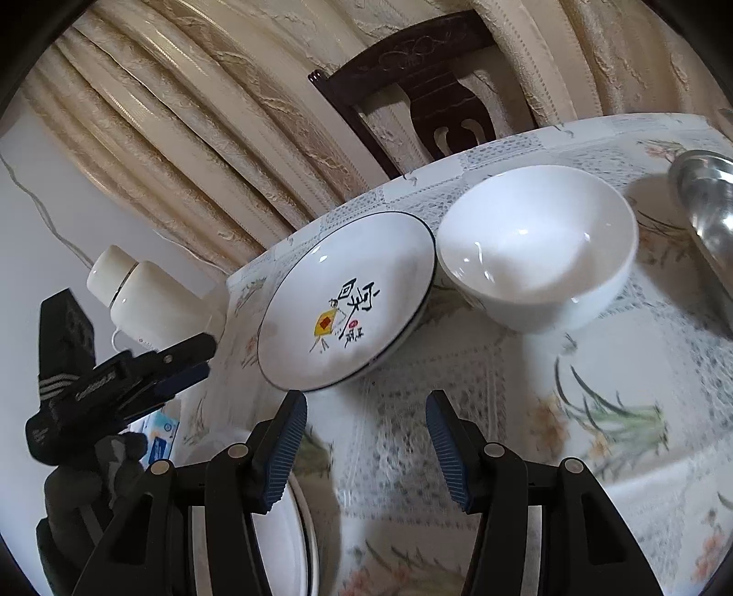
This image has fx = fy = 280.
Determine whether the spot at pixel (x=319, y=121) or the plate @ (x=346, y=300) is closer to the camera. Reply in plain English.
The closer one is the plate @ (x=346, y=300).
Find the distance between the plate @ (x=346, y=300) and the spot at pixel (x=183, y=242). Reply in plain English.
~0.88 m
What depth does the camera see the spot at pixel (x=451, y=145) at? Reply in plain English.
Roughly 0.49 m.
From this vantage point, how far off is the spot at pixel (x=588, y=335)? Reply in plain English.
It's about 0.12 m away.
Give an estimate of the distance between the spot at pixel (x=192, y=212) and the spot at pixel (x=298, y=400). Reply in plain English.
Best guess: 0.82 m.
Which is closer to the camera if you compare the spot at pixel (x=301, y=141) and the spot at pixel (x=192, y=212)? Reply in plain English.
The spot at pixel (x=301, y=141) is in front.
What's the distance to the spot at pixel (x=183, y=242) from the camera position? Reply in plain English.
Approximately 0.81 m.
